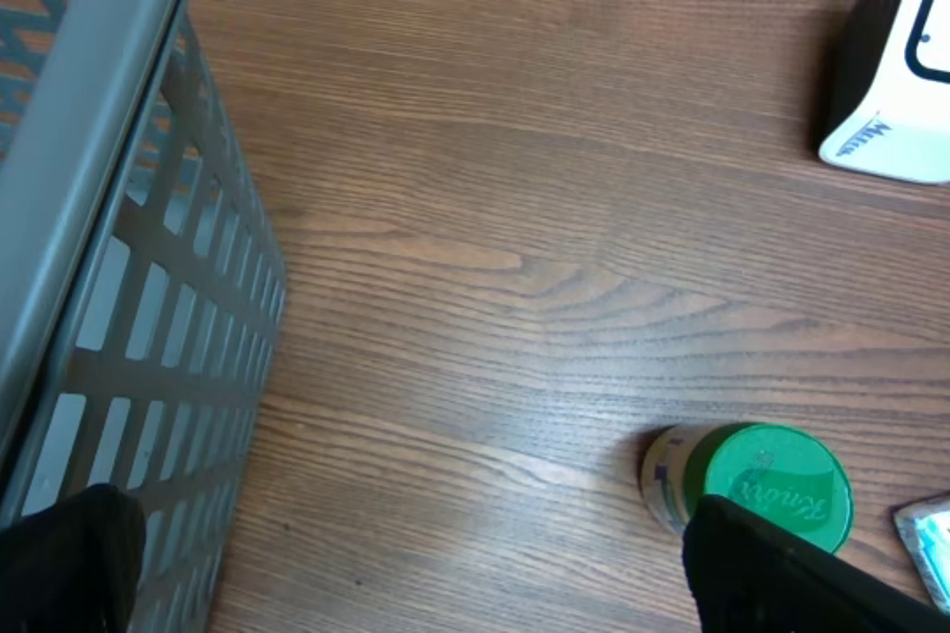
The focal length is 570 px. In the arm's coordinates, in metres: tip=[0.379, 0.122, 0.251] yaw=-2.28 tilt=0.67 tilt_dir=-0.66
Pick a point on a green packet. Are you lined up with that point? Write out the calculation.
Green packet: pixel (929, 521)
Where the gripper would land if lowered straight down: (418, 465)
Offset right in the image ≈ 0.280 m
Offset up in the image ≈ -0.026 m
Image right, in the arm's axes = (cos(yaw), sin(yaw)) = (cos(-2.28), sin(-2.28)) = (-0.651, -0.759)
Image up, in the arm's axes = (-sin(yaw), cos(yaw)) = (0.759, -0.651)
Move = offset right × image right + offset up × image up = 0.280 × (-0.651, -0.759) + (-0.026) × (0.759, -0.651) = (-0.202, -0.196) m
Target = tip + move = (0.379, 0.122) + (-0.202, -0.196) = (0.177, -0.074) m
Distance to move = √((-0.202)² + (-0.196)²) = 0.281 m
Lined up (within 0.02 m)? 0.281 ≥ 0.02, so no
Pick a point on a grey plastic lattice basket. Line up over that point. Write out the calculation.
Grey plastic lattice basket: pixel (62, 264)
Where the gripper would land if lowered straight down: (418, 465)
Offset right in the image ≈ -0.050 m
Offset up in the image ≈ 0.037 m
Image right, in the arm's axes = (cos(yaw), sin(yaw)) = (cos(-2.28), sin(-2.28)) = (-0.651, -0.759)
Image up, in the arm's axes = (-sin(yaw), cos(yaw)) = (0.759, -0.651)
Move = offset right × image right + offset up × image up = -0.050 × (-0.651, -0.759) + 0.037 × (0.759, -0.651) = (0.061, 0.014) m
Target = tip + move = (0.379, 0.122) + (0.061, 0.014) = (0.440, 0.136) m
Distance to move = √(0.061² + 0.014²) = 0.063 m
Lined up to begin with (within 0.02 m)? 0.063 ≥ 0.02, so no
